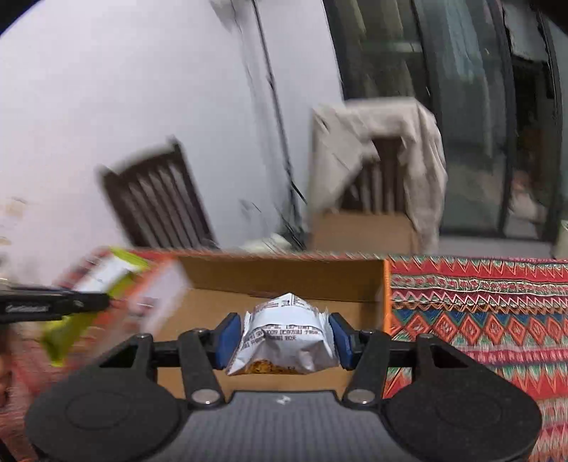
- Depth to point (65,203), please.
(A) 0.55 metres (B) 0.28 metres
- A
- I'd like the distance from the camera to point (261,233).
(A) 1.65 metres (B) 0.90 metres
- A
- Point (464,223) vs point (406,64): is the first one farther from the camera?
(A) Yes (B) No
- A
